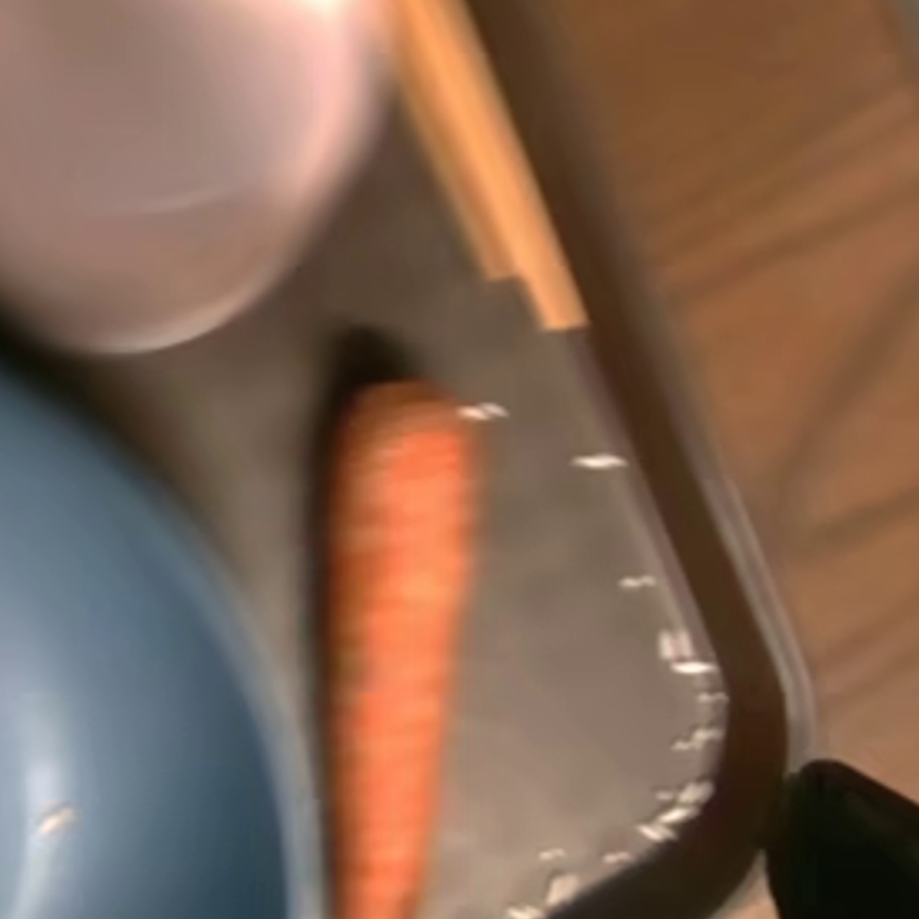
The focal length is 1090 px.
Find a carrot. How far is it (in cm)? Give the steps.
Location: (404, 457)
Edges: (327, 704), (447, 704)
Size in pixels = 447 - 327 = 120 px
Physical size ≈ 2.3 cm
Distance from the camera = focal length · physical size / size in pixels = 1090 · 2.3 / 120 = 20.9 cm
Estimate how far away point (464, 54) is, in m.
0.212
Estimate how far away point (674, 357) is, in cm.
22.7
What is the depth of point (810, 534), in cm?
24.2
